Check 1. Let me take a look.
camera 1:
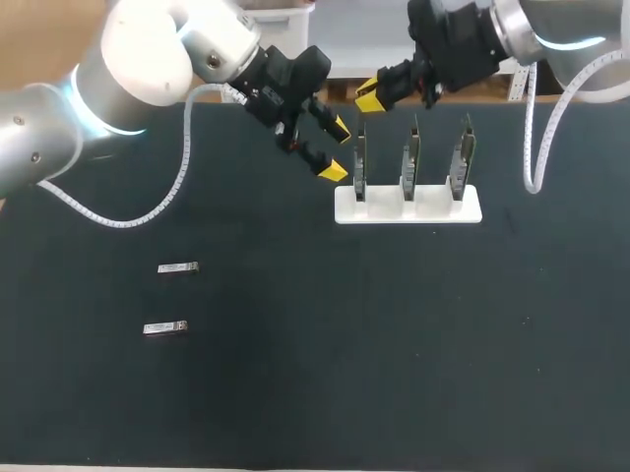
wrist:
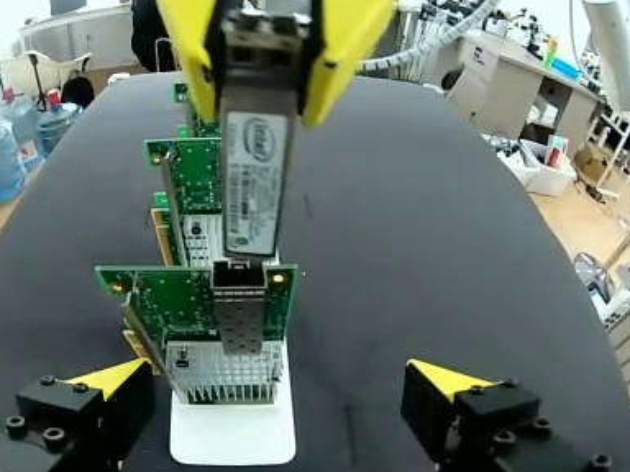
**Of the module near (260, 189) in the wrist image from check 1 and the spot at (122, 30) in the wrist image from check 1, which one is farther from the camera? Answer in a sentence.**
When the spot at (122, 30) in the wrist image from check 1 and the module near (260, 189) in the wrist image from check 1 are compared by camera distance, the farther is the spot at (122, 30) in the wrist image from check 1.

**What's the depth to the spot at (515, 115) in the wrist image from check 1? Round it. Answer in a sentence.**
Seen from the camera, the spot at (515, 115) in the wrist image from check 1 lies at a depth of 178 centimeters.

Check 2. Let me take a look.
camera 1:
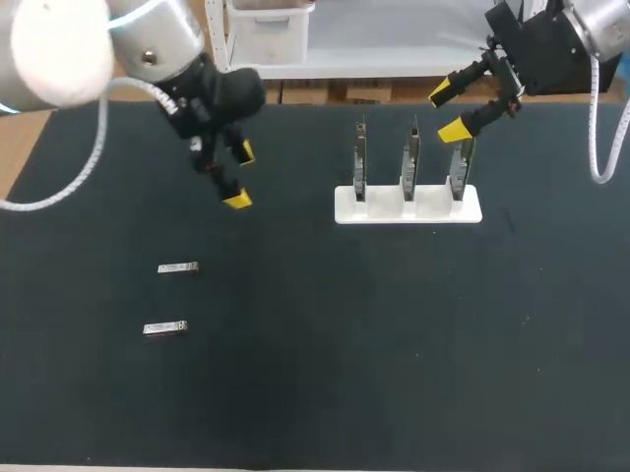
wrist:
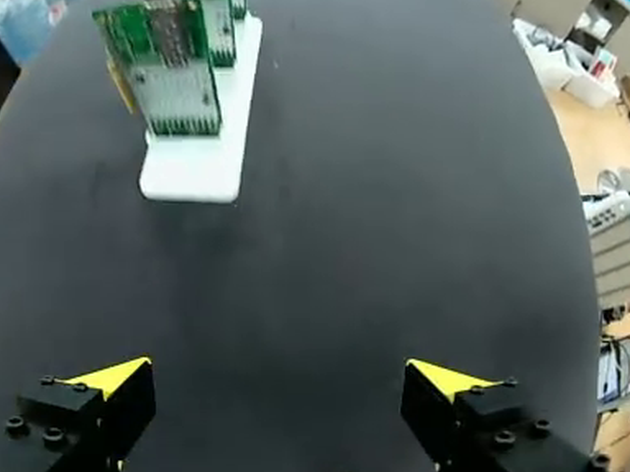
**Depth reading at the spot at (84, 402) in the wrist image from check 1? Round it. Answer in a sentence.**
Measured from the camera, the spot at (84, 402) in the wrist image from check 1 is 6 centimeters away.

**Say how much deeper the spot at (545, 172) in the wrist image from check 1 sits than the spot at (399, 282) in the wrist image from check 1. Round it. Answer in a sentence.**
Behind the spot at (399, 282) in the wrist image from check 1, at a greater camera distance, sits the spot at (545, 172) in the wrist image from check 1, by 146 centimeters.

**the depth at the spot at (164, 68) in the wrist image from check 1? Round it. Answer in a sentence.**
The camera sees the spot at (164, 68) in the wrist image from check 1 at a depth of 158 centimeters.

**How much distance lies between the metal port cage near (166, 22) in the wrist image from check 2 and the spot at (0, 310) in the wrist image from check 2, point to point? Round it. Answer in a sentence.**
From the metal port cage near (166, 22) in the wrist image from check 2 to the spot at (0, 310) in the wrist image from check 2 it is 26 centimeters.

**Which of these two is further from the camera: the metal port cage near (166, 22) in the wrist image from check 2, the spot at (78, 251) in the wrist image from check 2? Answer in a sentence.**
Seen from the camera, of the metal port cage near (166, 22) in the wrist image from check 2 and the spot at (78, 251) in the wrist image from check 2 the further one is the spot at (78, 251) in the wrist image from check 2.

